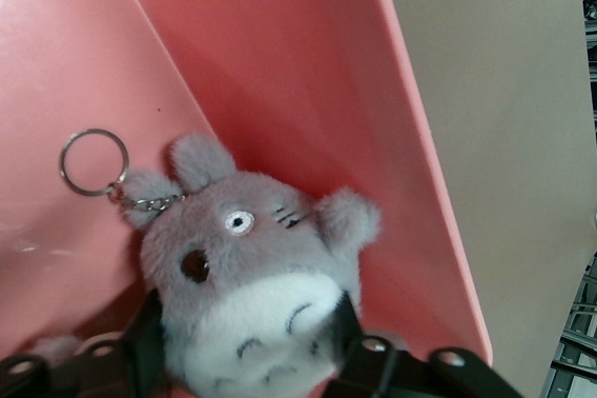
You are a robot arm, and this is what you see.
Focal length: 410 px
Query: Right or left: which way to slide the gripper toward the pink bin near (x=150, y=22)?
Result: The lateral correction needed for the pink bin near (x=150, y=22) is to the left.
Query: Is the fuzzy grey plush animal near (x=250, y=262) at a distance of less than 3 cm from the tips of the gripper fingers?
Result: no
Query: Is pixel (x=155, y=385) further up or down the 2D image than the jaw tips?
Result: Pixel (x=155, y=385) is further down in the 2D image.
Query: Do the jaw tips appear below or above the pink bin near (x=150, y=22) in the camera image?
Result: The jaw tips appear below the pink bin near (x=150, y=22) in the camera image.
